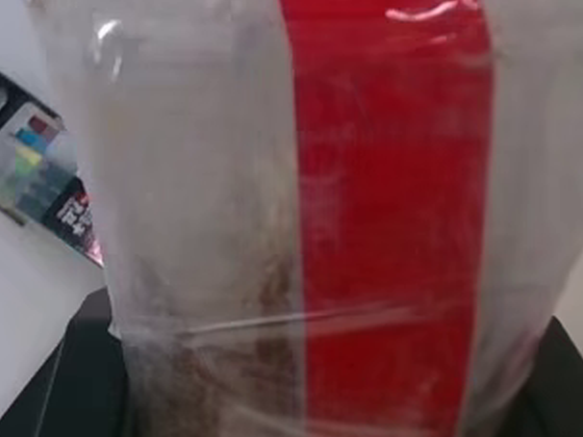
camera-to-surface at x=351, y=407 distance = 6.2 cm
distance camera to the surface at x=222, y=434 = 6.3 cm
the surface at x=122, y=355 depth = 6.7 cm
